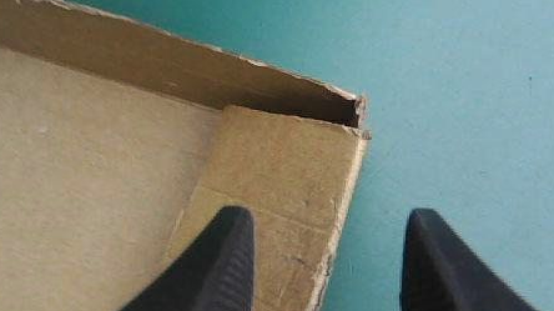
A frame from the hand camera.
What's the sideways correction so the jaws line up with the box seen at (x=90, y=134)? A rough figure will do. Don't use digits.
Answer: Left: fourteen centimetres
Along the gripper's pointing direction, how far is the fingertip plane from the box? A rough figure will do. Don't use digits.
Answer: Twenty-three centimetres
